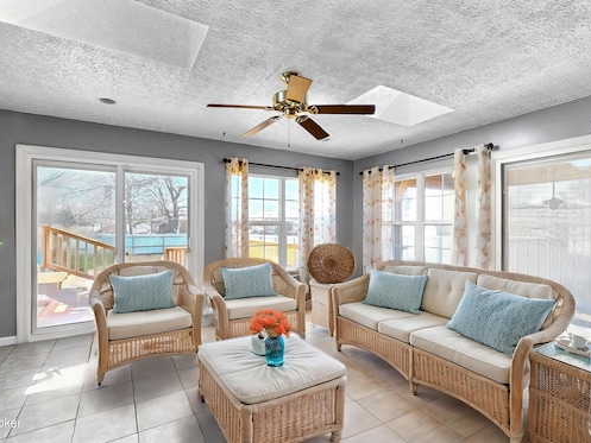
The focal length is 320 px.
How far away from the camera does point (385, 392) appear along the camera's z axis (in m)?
2.54

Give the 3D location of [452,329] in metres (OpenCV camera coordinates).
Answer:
(1.24, 0.86, 2.57)

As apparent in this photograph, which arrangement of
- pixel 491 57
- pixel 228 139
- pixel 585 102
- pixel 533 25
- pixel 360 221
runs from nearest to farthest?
pixel 533 25 → pixel 491 57 → pixel 585 102 → pixel 228 139 → pixel 360 221

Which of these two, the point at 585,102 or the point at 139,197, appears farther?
the point at 139,197

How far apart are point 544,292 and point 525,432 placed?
0.97 meters

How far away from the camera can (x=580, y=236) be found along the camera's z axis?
10.3 feet

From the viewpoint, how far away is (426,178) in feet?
15.1

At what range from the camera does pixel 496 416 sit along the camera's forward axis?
6.62 feet

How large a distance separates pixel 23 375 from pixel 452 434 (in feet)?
11.0

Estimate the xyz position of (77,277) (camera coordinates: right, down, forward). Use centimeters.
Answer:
(-256, 65, 365)

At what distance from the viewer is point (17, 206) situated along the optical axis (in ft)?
10.6

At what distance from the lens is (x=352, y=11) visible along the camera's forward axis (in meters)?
1.73

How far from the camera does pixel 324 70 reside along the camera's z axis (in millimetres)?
2368

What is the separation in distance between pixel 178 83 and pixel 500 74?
2.54 meters

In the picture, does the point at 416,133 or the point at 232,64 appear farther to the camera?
the point at 416,133

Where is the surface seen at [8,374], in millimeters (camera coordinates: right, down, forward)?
(-2451, 1308, 2633)

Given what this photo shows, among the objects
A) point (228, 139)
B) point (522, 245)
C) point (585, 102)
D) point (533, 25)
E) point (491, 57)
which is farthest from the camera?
point (228, 139)

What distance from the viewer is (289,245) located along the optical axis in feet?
16.7

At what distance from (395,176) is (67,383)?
461 cm

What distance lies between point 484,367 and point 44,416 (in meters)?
2.93

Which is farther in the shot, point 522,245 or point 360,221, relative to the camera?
point 360,221

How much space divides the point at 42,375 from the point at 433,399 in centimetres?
320

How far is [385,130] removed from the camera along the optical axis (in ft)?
12.9
